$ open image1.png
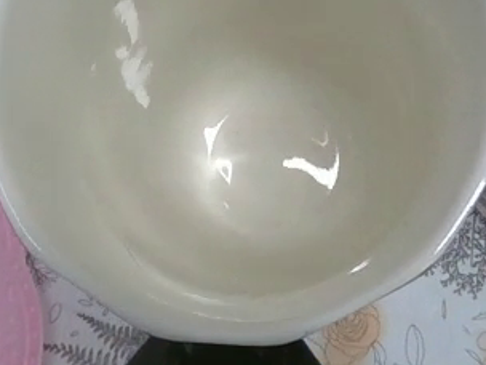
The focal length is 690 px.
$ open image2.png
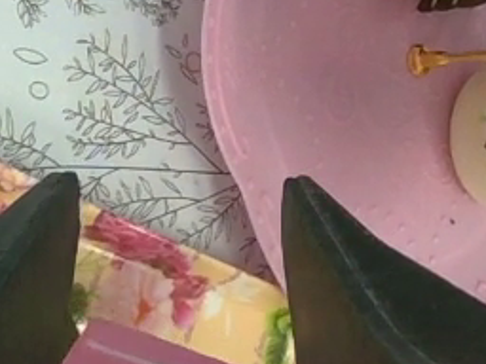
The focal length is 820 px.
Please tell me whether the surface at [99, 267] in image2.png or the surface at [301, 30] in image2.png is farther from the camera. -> Probably the surface at [301, 30] in image2.png.
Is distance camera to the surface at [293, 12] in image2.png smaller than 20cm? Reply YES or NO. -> NO
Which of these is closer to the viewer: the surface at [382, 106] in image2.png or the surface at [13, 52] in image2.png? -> The surface at [13, 52] in image2.png, it seems.
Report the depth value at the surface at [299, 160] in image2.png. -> Around 32.2cm.
